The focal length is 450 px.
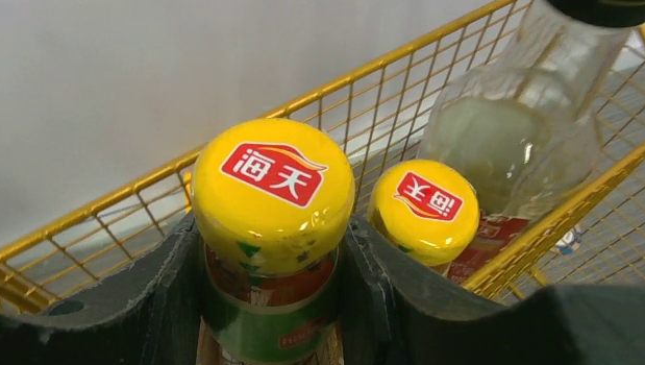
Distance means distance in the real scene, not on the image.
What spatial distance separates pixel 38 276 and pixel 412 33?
361 millimetres

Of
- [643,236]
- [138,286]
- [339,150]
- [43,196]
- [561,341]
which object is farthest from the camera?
[643,236]

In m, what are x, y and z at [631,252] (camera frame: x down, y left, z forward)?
(0.057, -0.249, 0.384)

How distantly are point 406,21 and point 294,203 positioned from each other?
0.958 ft

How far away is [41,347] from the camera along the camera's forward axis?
0.04 meters

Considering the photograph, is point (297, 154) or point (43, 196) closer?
point (297, 154)

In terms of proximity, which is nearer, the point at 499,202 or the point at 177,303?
the point at 177,303

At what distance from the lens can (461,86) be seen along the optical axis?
0.18 meters

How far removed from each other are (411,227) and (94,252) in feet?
1.04

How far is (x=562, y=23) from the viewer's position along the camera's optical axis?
5.07 inches

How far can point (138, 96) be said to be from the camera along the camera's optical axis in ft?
0.99

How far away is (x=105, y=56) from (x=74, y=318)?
0.811ft

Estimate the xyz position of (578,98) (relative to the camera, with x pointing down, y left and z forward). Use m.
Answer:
(-0.027, -0.083, 0.152)

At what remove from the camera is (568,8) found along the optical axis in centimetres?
12.4

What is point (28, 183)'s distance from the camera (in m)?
0.33

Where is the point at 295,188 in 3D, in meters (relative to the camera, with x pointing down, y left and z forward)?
(0.001, 0.006, 0.095)

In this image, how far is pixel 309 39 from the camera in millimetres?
322

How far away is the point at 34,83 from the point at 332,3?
0.652 feet

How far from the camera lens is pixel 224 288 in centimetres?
11.0

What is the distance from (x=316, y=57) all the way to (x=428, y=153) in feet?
0.58

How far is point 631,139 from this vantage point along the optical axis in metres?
0.44

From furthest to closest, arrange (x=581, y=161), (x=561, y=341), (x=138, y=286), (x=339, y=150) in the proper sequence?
1. (x=581, y=161)
2. (x=339, y=150)
3. (x=138, y=286)
4. (x=561, y=341)
